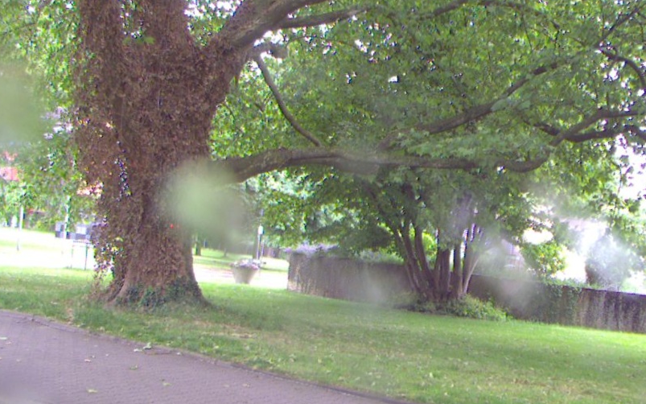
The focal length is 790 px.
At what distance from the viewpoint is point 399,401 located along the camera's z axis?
828 cm

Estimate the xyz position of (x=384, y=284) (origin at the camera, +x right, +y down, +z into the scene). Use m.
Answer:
(2.26, 2.89, 28.78)

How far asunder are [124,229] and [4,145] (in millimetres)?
11367

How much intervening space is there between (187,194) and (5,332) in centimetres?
387

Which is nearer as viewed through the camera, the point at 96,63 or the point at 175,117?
the point at 96,63

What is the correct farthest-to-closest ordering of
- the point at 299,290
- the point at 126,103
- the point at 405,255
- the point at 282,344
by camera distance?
the point at 299,290 → the point at 405,255 → the point at 126,103 → the point at 282,344

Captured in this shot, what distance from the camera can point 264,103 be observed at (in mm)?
23434

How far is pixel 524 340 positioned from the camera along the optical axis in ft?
57.4

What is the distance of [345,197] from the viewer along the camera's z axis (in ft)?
91.8

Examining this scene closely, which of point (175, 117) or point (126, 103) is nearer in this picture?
point (126, 103)

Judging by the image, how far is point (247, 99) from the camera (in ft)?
66.3

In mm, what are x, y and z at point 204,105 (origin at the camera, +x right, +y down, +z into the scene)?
(-1983, -1547, 14131)

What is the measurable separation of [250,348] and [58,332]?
2.87m

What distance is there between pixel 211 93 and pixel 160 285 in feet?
10.9

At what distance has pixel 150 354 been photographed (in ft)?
33.5

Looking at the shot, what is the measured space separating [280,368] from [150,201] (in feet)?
16.8

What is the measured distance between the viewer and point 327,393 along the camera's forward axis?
8.58 meters

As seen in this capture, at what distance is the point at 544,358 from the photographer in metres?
13.9

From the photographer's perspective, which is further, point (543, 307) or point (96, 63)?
point (543, 307)

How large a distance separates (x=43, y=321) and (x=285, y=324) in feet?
13.8

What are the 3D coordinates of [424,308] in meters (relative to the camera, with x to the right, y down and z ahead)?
(3.28, 3.32, 25.26)

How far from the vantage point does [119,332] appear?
11.4 m

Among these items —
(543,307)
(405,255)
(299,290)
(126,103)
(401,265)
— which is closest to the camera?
(126,103)
